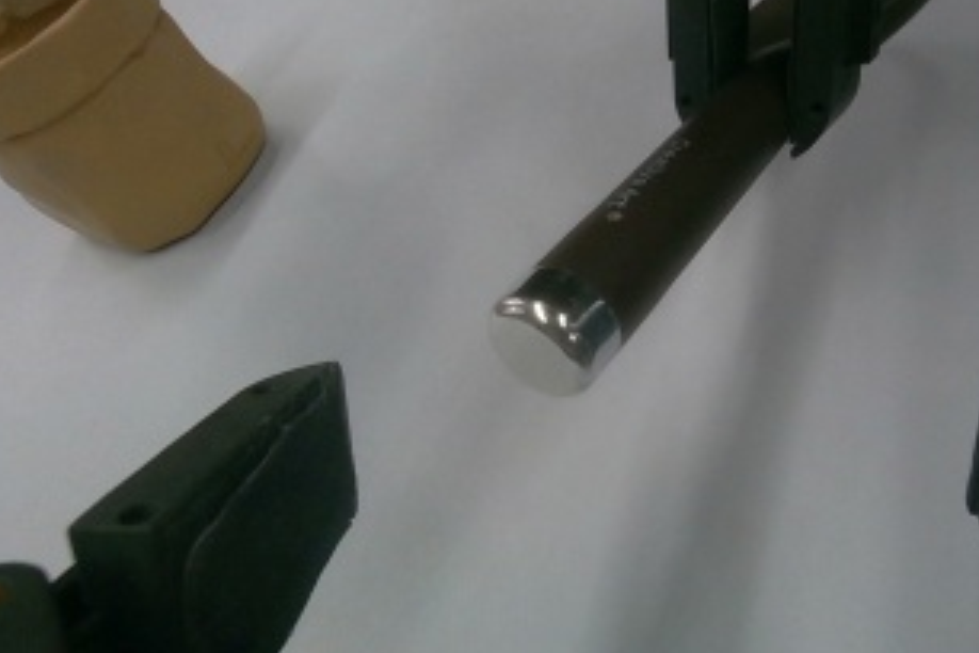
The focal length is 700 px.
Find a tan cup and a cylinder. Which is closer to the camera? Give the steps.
Tan cup: pixel (91, 120), depth ≈ 21.4 cm
Cylinder: pixel (667, 187), depth ≈ 12.1 cm
Compare the depths: 12.1 < 21.4
Answer: cylinder
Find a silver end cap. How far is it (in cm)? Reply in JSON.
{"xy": [555, 334], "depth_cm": 10.2}
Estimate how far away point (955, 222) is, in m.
0.206
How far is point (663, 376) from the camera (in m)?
0.195
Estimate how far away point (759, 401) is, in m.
0.186
